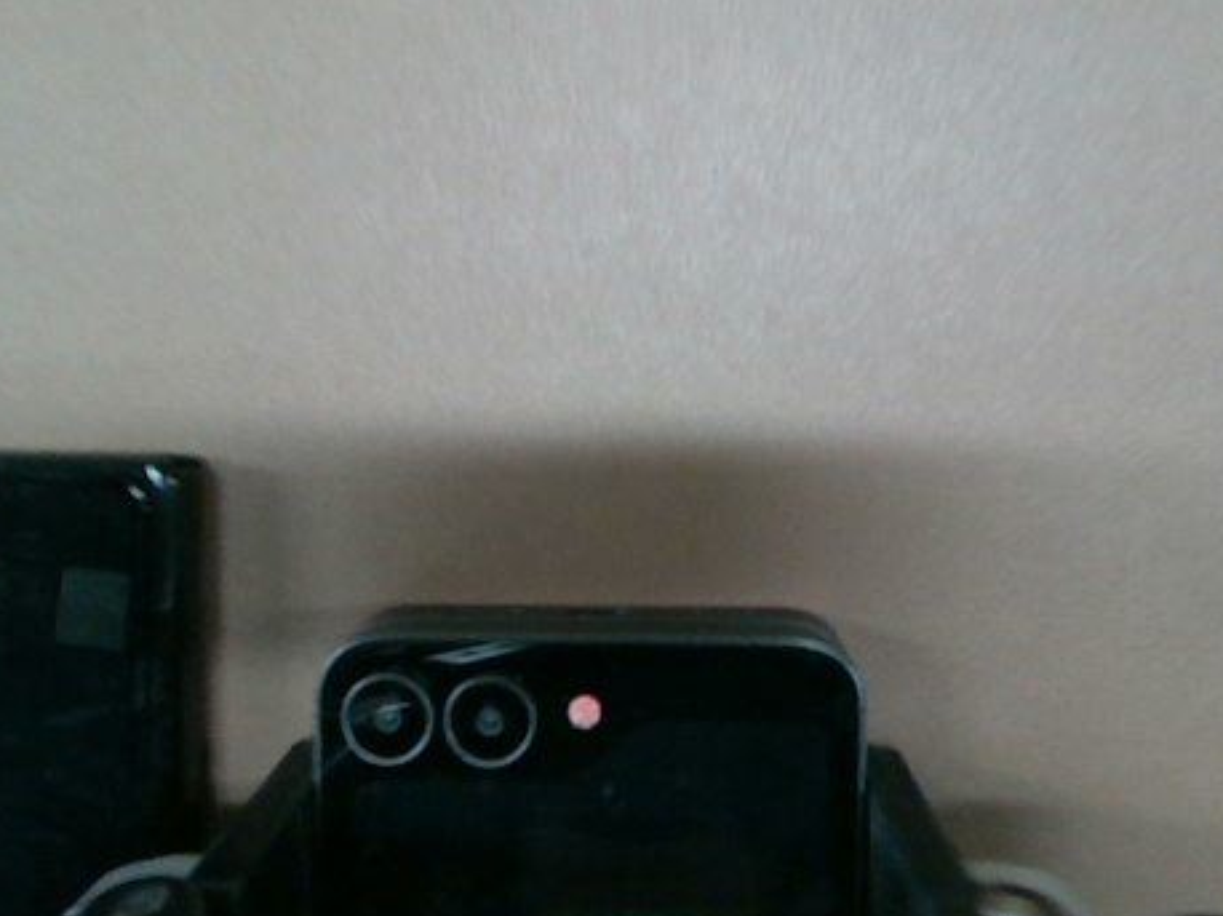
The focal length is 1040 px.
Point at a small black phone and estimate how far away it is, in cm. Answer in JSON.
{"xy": [591, 813], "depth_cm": 13.0}
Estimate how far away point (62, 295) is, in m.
0.145
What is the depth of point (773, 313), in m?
0.141
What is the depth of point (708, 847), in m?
0.130
